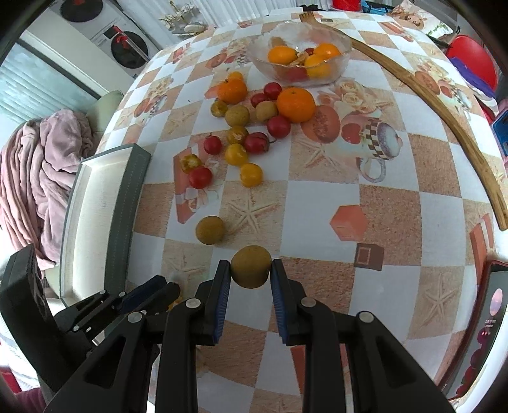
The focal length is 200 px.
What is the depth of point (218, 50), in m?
0.28
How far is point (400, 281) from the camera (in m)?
0.12
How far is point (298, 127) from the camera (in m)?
0.18
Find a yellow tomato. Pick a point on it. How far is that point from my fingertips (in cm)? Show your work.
Where the fingertips would meet: at (250, 270), depth ≈ 12.9 cm
Yellow tomato: at (251, 174), depth ≈ 16.8 cm
Ahead = object depth - fingertip depth = 16.8 - 12.9 = 3.9 cm
Right of the fingertips ≈ 0.1 cm
Down from the fingertips ≈ -7.4 cm
Distance = √(ahead² + right² + down²) = √(3.9² + 0.1² + (-7.4)²) = 8.4 cm
